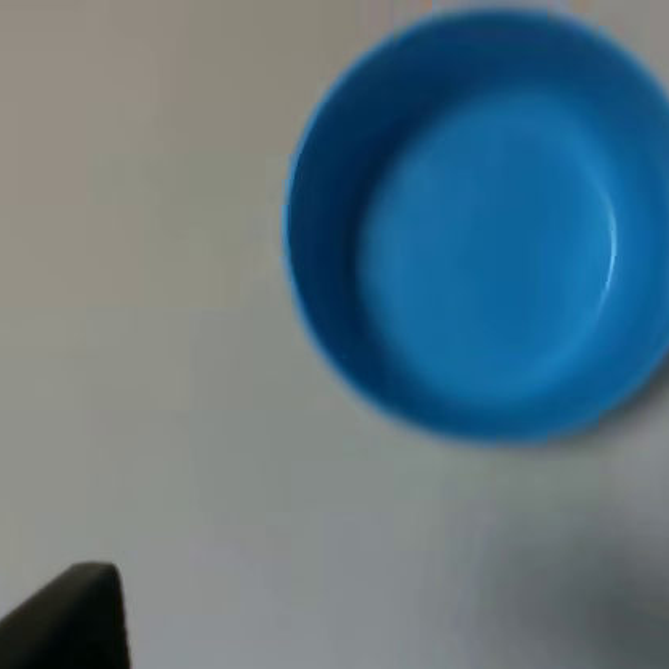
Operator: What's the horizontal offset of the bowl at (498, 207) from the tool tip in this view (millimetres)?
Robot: Right: 27 mm
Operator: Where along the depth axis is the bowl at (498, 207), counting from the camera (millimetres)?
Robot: Approx. 299 mm
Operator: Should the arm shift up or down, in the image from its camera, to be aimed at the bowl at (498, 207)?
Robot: Up
